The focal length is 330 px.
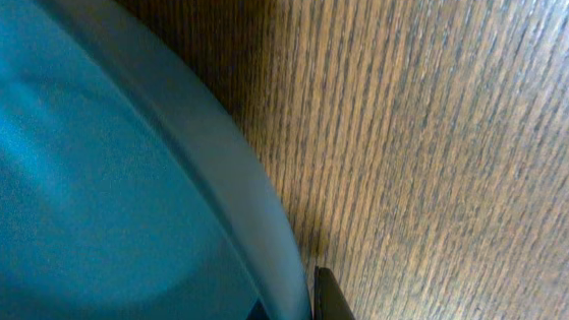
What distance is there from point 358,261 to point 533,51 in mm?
67

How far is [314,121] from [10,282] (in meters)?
0.164

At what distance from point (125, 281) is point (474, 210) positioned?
126 millimetres

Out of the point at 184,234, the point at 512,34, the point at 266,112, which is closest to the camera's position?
the point at 512,34

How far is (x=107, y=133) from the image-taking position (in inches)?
4.03

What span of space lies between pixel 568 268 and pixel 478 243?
0.022m

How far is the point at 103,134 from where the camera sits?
10.3 centimetres

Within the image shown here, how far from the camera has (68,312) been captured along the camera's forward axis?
15.0 centimetres

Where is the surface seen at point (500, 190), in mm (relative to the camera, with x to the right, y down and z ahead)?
(52, 7, 77)

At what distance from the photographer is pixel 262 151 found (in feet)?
0.300

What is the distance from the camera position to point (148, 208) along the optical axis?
0.111 metres

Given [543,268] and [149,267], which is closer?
[543,268]

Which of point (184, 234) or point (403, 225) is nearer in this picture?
point (403, 225)

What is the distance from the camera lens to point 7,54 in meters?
0.099

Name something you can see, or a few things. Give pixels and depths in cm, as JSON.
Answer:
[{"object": "blue bowl", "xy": [93, 168], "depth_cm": 11.1}]

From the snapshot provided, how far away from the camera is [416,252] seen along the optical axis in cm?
9.0

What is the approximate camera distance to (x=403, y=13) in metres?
0.069

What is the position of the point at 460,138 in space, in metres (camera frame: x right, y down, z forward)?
(0.041, -0.005, 0.075)
